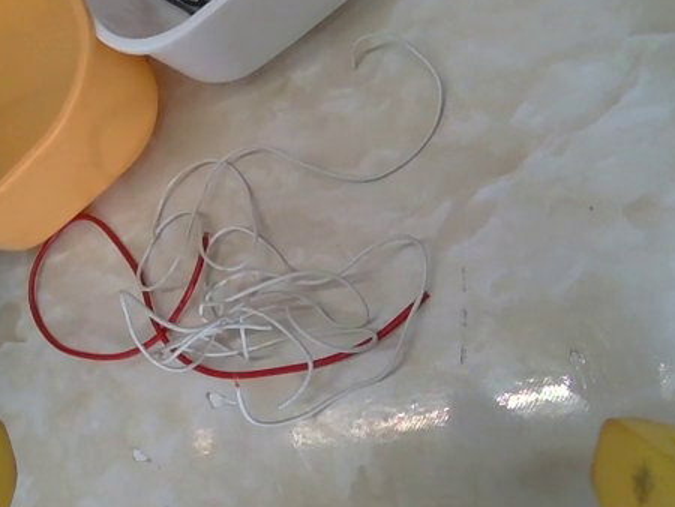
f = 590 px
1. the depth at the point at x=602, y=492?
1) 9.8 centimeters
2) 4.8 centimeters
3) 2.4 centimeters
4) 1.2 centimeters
1
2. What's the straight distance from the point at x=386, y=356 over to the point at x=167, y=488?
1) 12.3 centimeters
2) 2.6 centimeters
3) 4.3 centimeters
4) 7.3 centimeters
1
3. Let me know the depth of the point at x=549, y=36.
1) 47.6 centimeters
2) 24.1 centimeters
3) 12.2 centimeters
2
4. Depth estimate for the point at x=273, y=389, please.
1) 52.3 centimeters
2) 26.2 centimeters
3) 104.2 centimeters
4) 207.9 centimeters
2
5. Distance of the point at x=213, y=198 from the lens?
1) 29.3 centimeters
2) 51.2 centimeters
1
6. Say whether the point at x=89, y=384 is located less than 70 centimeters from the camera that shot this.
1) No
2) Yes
2
